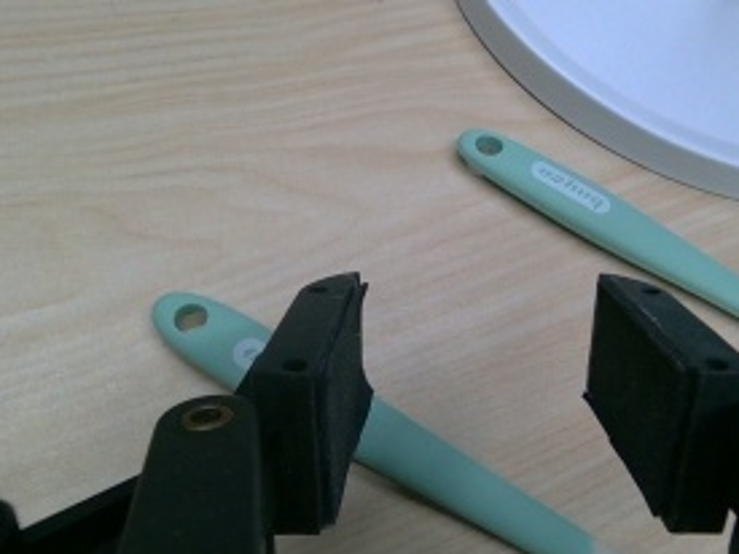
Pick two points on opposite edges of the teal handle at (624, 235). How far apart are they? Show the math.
Actual size: about 1.4 cm
Endpoints: (615, 253), (639, 211)
Size in pixels = sqrt((639 - 615)^2 + (253 - 211)^2) = 48 px
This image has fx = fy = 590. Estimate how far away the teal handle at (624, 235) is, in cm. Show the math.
Depth = focal length * actual size / size in pixels = 590 * 1.4 / 48 = 17.2 cm
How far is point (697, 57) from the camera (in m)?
0.200
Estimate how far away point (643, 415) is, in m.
0.089
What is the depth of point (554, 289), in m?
0.157
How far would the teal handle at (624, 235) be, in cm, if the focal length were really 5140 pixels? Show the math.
Depth = focal length * actual size / size in pixels = 5140 * 1.4 / 48 = 149.9 cm
